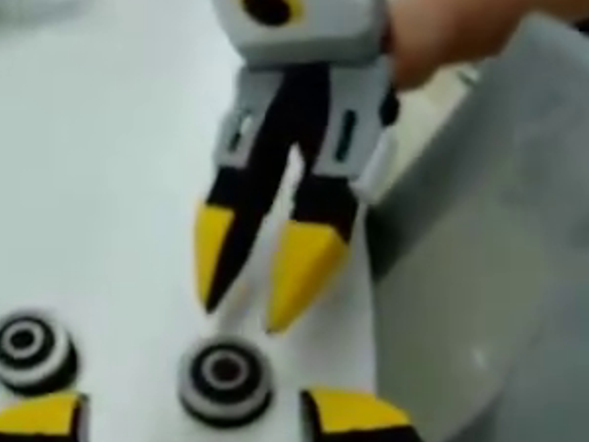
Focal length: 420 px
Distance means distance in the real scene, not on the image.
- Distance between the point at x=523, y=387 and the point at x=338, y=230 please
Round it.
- about 13 centimetres
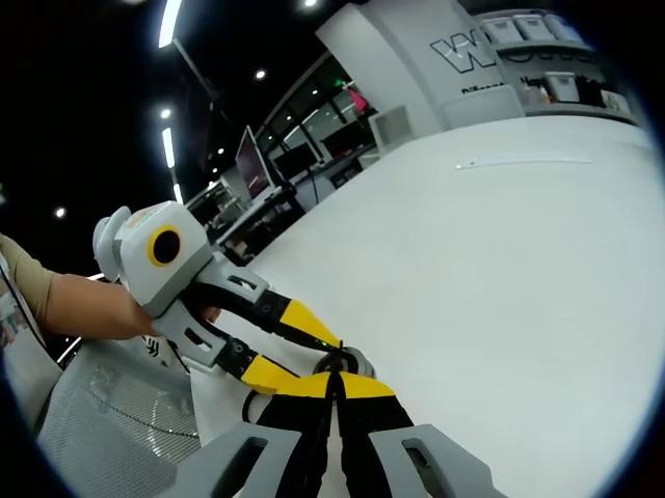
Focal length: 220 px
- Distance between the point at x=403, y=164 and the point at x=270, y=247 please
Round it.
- about 45 centimetres
